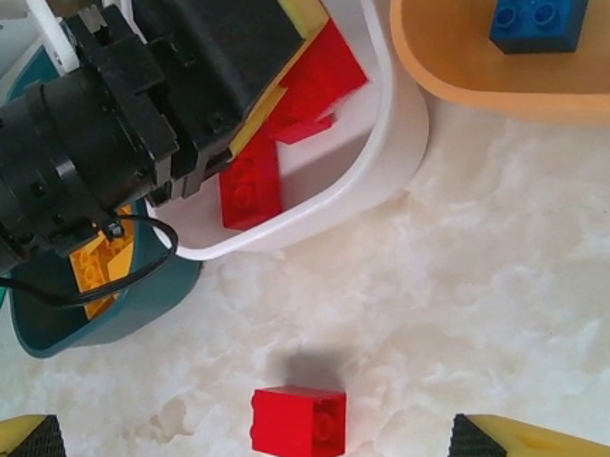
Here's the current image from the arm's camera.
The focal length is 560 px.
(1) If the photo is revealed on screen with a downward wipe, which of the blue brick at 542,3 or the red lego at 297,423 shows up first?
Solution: The blue brick.
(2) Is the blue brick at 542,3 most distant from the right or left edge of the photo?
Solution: Left.
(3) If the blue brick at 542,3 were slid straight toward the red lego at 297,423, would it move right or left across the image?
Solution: Left.
